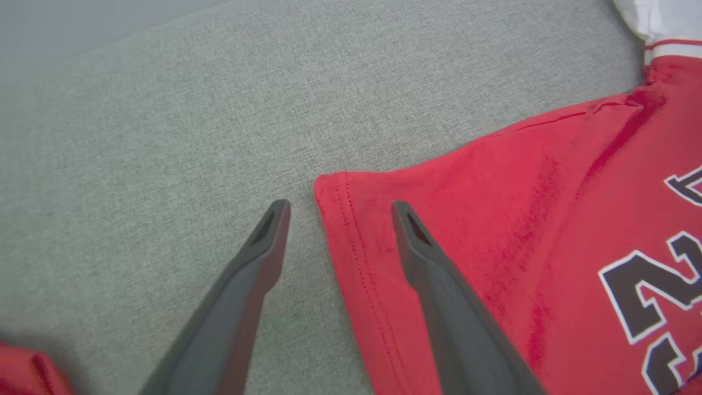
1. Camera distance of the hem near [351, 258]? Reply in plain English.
Looks like 14.1 centimetres.
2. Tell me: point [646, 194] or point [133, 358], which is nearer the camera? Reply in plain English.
Point [133, 358] is nearer.
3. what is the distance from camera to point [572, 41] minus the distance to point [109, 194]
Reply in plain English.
3.3 centimetres behind.
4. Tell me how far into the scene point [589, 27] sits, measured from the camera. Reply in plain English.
I'd estimate 18.7 centimetres.
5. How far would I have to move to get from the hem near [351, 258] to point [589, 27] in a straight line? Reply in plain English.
Best guess: 24.0 centimetres.
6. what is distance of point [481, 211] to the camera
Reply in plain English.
14.8 centimetres, roughly.
